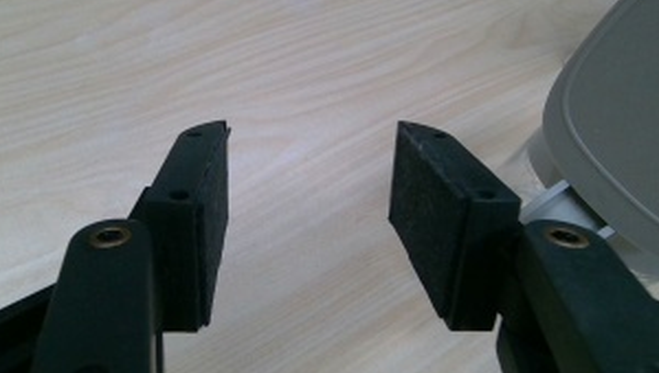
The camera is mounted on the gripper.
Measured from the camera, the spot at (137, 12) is 28.6 cm away.
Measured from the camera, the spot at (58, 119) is 23.4 cm away.
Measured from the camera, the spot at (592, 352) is 5.8 cm away.
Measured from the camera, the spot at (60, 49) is 25.7 cm away.
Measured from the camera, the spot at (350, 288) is 22.9 cm away.
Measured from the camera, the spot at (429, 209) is 9.6 cm away.
